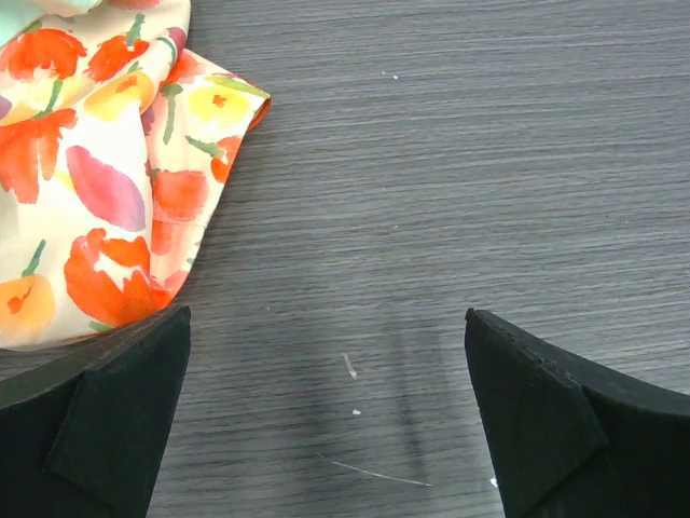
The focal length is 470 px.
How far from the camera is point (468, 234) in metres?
0.205

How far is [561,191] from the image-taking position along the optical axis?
21.4cm

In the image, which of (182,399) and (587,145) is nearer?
(182,399)

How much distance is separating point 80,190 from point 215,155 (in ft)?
0.172

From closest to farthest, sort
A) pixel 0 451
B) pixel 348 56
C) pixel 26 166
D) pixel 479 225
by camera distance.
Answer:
1. pixel 0 451
2. pixel 26 166
3. pixel 479 225
4. pixel 348 56

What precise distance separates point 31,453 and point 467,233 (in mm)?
174

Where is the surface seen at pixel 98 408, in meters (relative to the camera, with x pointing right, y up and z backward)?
(-0.049, -0.029, -0.090)

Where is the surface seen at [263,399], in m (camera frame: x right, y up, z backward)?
(-0.031, -0.054, -0.177)

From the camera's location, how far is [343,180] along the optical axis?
0.698 ft

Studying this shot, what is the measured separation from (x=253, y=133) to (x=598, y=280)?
167 mm

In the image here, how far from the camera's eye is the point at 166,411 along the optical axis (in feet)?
0.414

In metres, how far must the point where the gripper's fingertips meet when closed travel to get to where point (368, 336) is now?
0.043

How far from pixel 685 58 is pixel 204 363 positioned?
11.11 inches

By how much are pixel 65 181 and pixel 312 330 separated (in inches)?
4.06

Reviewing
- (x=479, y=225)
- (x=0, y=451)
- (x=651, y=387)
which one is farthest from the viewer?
(x=479, y=225)

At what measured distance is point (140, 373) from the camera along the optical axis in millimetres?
109

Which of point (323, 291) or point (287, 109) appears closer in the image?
point (323, 291)

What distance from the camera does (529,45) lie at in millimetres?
245

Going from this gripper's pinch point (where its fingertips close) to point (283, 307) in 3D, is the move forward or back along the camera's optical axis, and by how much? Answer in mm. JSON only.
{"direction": "forward", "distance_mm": 41}

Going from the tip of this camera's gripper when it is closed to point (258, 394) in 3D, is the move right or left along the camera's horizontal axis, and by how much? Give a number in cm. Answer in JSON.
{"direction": "left", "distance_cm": 2.8}

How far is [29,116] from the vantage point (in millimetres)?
175

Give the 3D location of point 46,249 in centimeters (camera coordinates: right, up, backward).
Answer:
(-9.5, 0.3, -14.5)

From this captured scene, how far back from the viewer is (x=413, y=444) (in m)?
0.173

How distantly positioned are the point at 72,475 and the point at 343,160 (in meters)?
0.167

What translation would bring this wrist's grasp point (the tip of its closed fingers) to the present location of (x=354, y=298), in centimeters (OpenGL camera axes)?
(0.9, 0.3, -4.4)

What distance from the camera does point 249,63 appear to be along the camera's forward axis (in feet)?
0.771

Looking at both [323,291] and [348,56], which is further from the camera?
[348,56]
